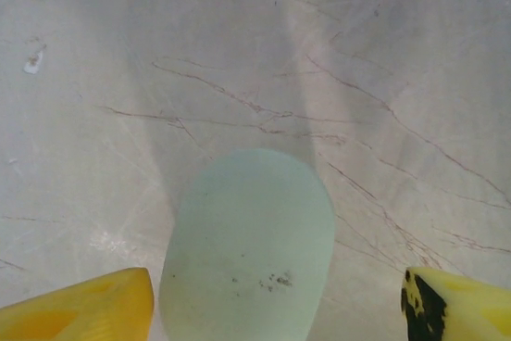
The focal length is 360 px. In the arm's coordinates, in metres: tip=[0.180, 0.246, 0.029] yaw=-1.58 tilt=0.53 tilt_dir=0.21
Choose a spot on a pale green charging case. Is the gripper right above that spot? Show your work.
Pale green charging case: at (247, 255)
Spot straight below the gripper: (276, 286)
Gap right in the image ≈ -0.006 m
Gap up in the image ≈ 0.010 m
Image right, in the arm's axes = (cos(yaw), sin(yaw)) = (cos(-1.58), sin(-1.58)) = (-0.009, -1.000)
Image up, in the arm's axes = (-sin(yaw), cos(yaw)) = (1.000, -0.009)
Move = gap right × image right + gap up × image up = -0.006 × (-0.009, -1.000) + 0.010 × (1.000, -0.009) = (0.010, 0.006) m
Goal = tip + move = (0.180, 0.246) + (0.010, 0.006) = (0.190, 0.252) m
Distance to move = √(0.010² + 0.006²) = 0.012 m
Lined up (within 0.02 m)? 0.012 < 0.02, so yes
